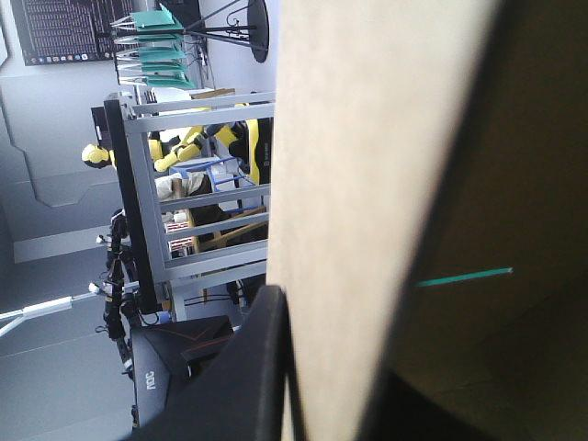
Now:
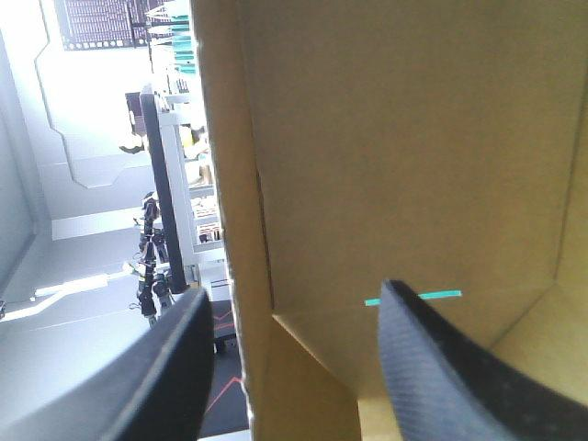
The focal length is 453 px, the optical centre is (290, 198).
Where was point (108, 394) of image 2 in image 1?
on the gripper
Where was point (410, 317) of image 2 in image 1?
on the gripper
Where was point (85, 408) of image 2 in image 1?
on the gripper
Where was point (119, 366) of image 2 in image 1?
on the gripper
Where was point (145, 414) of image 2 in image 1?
on the gripper
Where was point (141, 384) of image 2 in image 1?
on the gripper
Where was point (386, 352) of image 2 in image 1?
on the gripper
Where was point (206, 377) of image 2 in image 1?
on the gripper
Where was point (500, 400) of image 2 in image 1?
on the gripper
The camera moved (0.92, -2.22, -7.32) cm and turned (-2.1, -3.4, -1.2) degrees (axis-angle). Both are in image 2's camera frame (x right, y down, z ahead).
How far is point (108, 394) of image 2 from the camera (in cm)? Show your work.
Match in image 1: it moves with the camera, so can't triangulate
Estimated depth ~ 7.0 cm
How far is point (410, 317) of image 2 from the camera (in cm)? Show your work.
Match in image 1: it moves with the camera, so can't triangulate
Estimated depth ~ 9.5 cm
